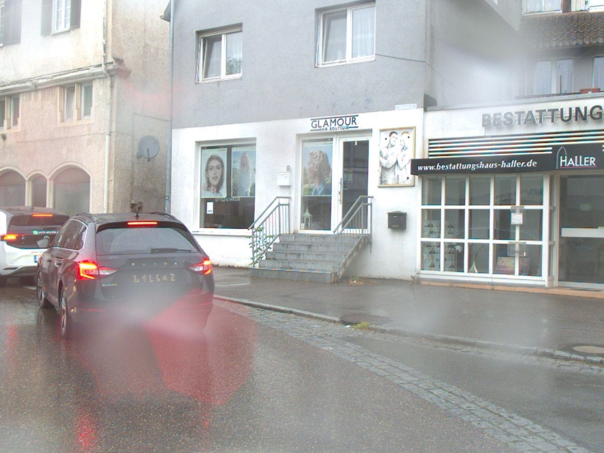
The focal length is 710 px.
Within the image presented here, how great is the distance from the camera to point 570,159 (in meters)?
13.5

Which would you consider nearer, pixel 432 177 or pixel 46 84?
pixel 432 177

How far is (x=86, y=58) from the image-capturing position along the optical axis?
2207 centimetres

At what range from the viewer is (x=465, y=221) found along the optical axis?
717 inches

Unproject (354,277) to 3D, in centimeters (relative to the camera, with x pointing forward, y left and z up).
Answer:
(1594, -117, -109)

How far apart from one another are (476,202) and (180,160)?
27.7 feet

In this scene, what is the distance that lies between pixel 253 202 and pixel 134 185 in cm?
563

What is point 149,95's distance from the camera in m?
22.8

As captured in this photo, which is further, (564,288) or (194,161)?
(194,161)

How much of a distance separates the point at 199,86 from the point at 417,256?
25.5ft

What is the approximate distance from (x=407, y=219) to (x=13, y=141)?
15594 mm

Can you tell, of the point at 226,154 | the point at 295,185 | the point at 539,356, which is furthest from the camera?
the point at 226,154

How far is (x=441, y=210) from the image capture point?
1601cm

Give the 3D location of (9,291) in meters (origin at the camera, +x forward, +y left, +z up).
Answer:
(13.83, 5.72, -1.21)

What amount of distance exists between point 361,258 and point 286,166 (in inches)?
119

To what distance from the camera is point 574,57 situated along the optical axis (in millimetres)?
23642

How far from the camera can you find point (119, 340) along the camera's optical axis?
8.24m

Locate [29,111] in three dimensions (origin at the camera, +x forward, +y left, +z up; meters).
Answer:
(24.31, 9.36, 3.78)

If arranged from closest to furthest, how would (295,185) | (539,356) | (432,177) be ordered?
(539,356)
(432,177)
(295,185)

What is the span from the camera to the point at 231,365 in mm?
7965

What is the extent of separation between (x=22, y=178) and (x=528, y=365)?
2138cm

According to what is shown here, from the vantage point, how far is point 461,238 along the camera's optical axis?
1698 centimetres

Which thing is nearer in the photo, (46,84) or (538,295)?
(538,295)
